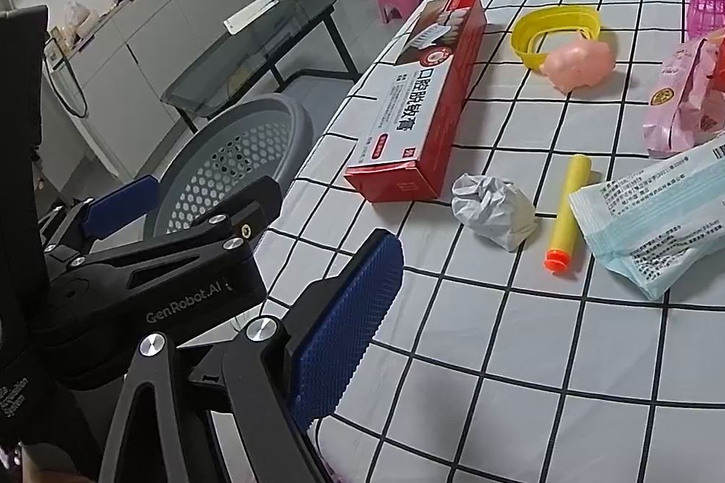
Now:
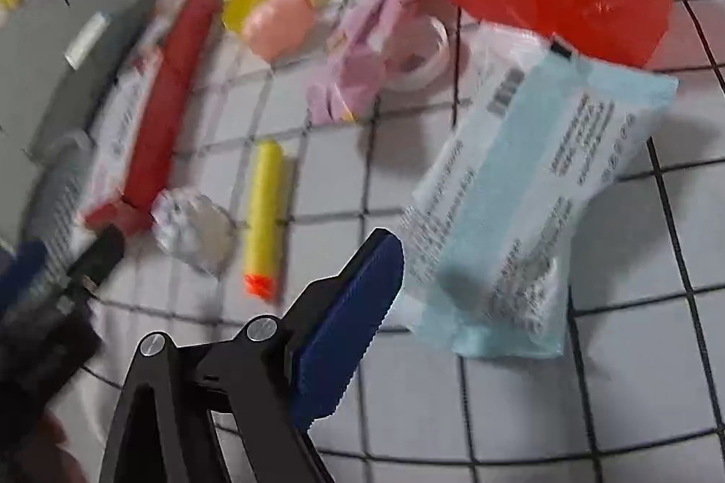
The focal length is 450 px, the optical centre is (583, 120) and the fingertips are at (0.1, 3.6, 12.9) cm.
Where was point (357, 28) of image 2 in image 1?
[682, 87]
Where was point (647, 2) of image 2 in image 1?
out of view
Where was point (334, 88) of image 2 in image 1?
[674, 129]
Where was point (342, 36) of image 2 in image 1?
[667, 91]
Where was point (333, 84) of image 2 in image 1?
[673, 126]
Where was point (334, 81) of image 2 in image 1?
[674, 124]
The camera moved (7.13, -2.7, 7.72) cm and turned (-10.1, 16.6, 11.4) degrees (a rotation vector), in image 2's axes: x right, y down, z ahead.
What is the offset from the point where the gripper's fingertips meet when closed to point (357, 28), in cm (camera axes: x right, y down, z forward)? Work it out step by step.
In image 1: (682, 87)
Lens distortion: too large to triangulate
Estimated depth ≈ 17.5 cm
Right of the camera ≈ -9.8 cm
Down from the camera ≈ -4.0 cm
From the fingertips = (right, down, depth) - fingertips = (-9.8, -4.0, 17.5) - (0.1, 3.6, 12.9) = (-9.9, -7.6, 4.6) cm
Would the fingertips close on that exact spot? no
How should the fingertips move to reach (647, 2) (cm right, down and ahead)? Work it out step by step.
In image 1: out of view, so can't triangulate
Estimated depth ≈ 16.6 cm
Right of the camera ≈ 2.4 cm
Down from the camera ≈ -4.5 cm
From the fingertips = (right, down, depth) - fingertips = (2.4, -4.5, 16.6) - (0.1, 3.6, 12.9) = (2.3, -8.1, 3.7) cm
Would the fingertips close on that exact spot? no
